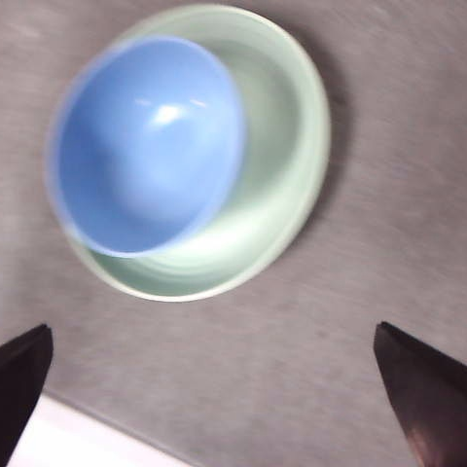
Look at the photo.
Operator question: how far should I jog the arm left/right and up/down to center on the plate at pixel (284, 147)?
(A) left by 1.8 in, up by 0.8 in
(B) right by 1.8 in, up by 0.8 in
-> B
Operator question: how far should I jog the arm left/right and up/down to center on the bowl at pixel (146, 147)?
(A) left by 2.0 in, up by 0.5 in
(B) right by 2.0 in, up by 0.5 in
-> A
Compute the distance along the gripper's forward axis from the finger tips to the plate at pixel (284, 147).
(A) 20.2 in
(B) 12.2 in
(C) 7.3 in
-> C
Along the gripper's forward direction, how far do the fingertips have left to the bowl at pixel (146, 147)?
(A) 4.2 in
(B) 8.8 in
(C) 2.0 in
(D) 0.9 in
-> B
